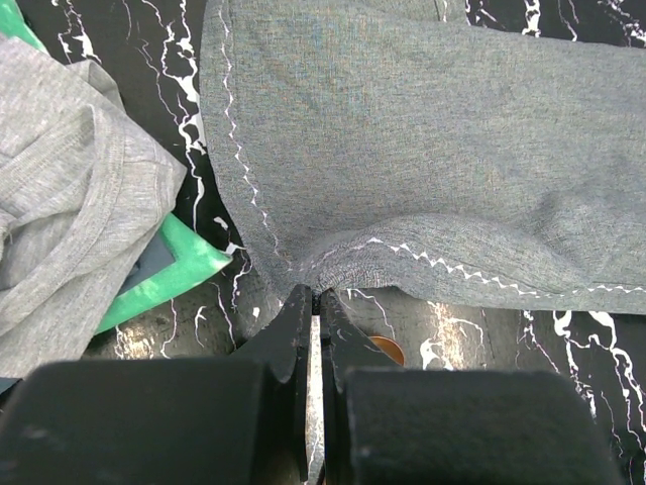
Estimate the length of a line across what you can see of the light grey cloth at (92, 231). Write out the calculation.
Real span ≈ 16.1 cm
Endpoints: (92, 63), (92, 335)
Span in the image = 335 − 63 = 272 px
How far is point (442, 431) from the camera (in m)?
0.04
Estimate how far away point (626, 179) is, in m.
0.36
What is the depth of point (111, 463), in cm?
2.9
